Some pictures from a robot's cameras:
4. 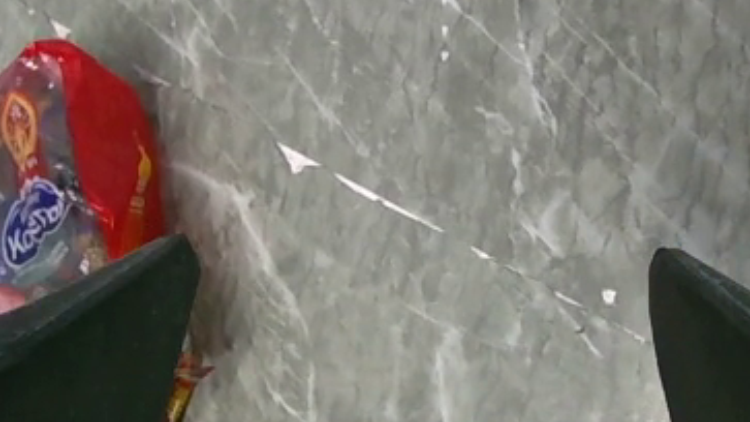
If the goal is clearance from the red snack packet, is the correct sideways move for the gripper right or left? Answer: right
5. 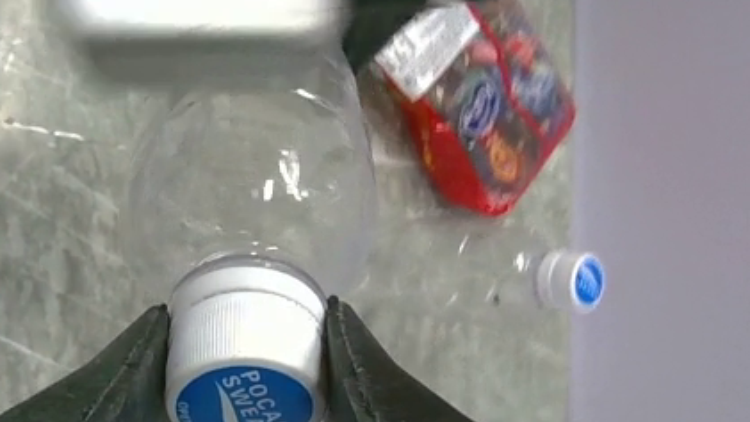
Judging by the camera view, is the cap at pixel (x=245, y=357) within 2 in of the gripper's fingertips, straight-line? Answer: yes
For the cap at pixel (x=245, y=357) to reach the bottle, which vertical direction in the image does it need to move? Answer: up
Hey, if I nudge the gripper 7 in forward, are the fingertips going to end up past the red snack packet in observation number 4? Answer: yes
